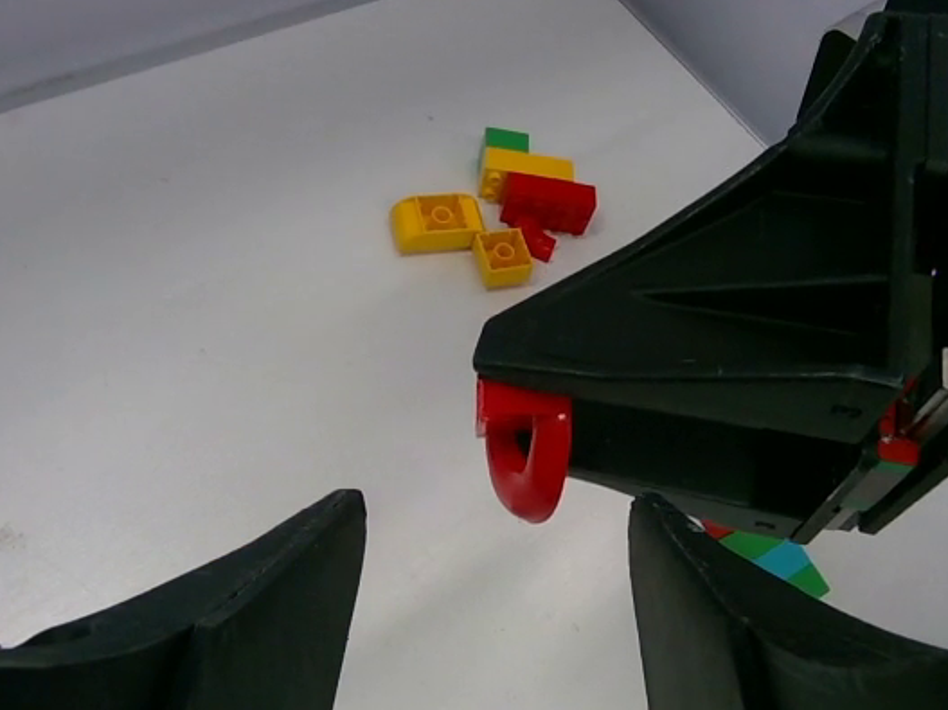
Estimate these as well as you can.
Query: Would you say the green brick at pixel (x=815, y=577) is to the left of my fingertips?
Result: No
Query: Horizontal position check: is the yellow square brick at pixel (x=502, y=257) right or left of the green brick at pixel (x=815, y=577) in the image?
Result: Left
Query: with the green brick at pixel (x=815, y=577) as reference, is the yellow square brick at pixel (x=502, y=257) up or down in the image
Result: Up
Query: In the direction the gripper is pointing, would moving 0.2 m leave the fingertips short of the yellow square brick at pixel (x=502, y=257)?
Result: Yes
